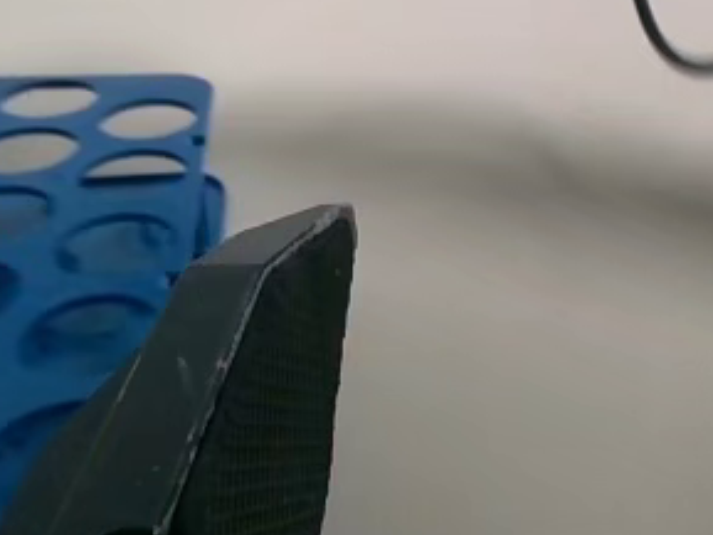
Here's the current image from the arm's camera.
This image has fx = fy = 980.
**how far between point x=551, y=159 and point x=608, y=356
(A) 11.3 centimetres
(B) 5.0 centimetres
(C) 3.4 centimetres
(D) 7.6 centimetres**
A

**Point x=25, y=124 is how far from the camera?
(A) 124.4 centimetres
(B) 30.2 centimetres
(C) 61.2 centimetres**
B

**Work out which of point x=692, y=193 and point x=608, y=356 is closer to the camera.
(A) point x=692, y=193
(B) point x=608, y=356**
B

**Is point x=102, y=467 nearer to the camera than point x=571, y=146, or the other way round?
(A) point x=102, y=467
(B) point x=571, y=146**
A

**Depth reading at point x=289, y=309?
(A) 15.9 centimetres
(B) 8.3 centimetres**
B

